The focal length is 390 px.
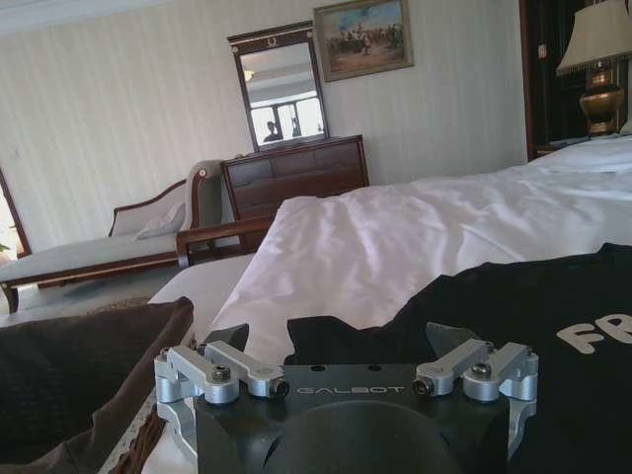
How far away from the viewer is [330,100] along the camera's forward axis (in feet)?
11.07

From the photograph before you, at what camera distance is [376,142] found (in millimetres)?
3468

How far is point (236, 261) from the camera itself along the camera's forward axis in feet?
5.27

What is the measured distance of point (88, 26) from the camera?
3.17 meters

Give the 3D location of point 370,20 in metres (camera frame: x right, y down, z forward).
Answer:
(0.450, -1.862, 3.227)

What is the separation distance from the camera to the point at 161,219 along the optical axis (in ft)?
9.69

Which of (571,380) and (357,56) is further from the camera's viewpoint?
(357,56)

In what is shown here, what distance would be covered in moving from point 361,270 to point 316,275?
0.08 m

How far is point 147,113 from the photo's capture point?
334.0 centimetres

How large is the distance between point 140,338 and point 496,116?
366.0 cm

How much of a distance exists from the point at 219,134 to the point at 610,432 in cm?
348.7

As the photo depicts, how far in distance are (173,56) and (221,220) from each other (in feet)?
4.70

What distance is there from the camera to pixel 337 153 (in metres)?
3.02

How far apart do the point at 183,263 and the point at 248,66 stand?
2.22 m

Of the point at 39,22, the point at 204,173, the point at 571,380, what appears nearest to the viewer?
the point at 571,380

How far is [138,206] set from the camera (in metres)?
3.39

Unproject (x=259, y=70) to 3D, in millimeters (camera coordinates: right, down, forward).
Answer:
(-486, -1456, 3272)

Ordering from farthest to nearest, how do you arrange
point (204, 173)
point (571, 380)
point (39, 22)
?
point (39, 22), point (204, 173), point (571, 380)

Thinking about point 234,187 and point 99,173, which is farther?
point 99,173

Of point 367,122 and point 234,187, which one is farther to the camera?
point 367,122

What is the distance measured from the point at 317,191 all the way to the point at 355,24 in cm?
146.0

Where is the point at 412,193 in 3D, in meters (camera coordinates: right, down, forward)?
(0.328, -0.172, 1.338)

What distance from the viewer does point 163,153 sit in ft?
11.22
